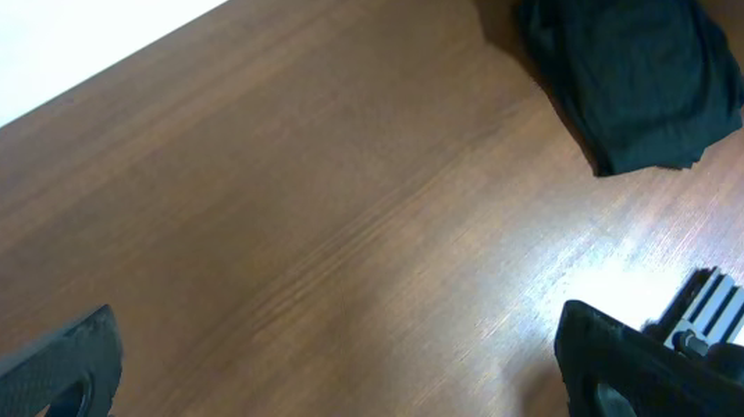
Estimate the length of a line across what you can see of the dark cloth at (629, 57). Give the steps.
Real size: about 24.9 cm
Opposite edges: (558, 98), (705, 14)
Apparent size = sqrt((705 - 558)^2 + (98 - 14)^2) = 169 px
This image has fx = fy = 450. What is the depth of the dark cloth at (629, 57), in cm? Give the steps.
Distance = focal length * real size / apparent size = 450 * 24.9 / 169 = 66.3 cm
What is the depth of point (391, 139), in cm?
62.8
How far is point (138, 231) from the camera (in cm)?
54.1
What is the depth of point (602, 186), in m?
0.64
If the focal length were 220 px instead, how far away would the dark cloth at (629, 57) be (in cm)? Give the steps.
Distance = focal length * real size / apparent size = 220 * 24.9 / 169 = 32.4 cm
